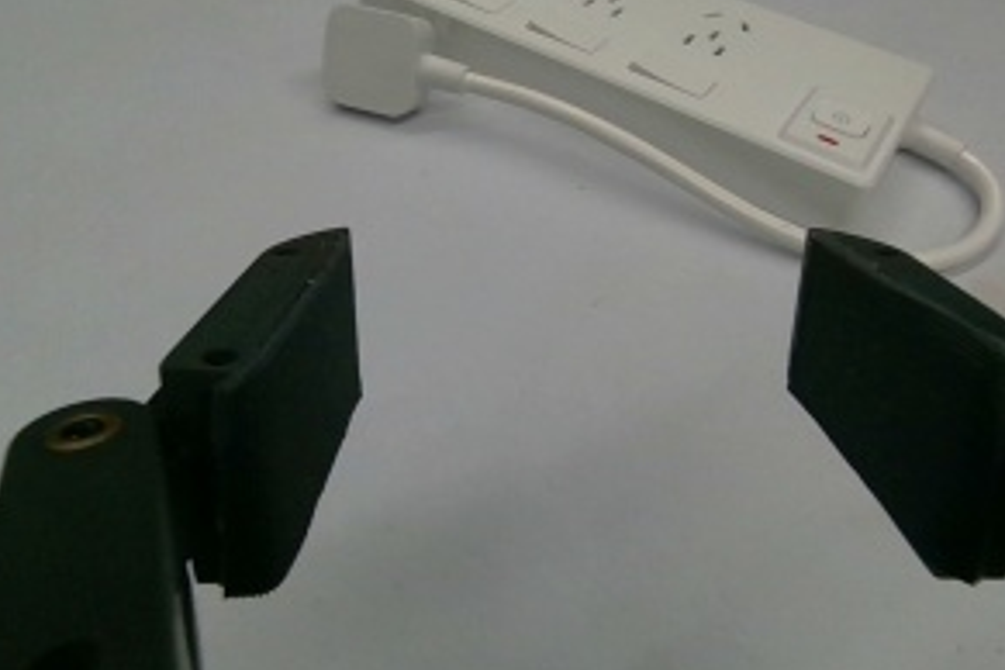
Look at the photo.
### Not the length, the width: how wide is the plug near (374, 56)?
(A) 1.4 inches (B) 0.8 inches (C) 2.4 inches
A

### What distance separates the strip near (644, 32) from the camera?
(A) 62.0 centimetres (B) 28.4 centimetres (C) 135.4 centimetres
B

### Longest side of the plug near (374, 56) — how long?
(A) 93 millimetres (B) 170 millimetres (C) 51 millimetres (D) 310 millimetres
C

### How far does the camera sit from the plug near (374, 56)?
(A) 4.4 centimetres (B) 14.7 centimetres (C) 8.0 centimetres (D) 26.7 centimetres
D

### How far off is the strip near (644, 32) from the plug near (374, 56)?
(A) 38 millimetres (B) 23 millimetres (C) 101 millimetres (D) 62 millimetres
C

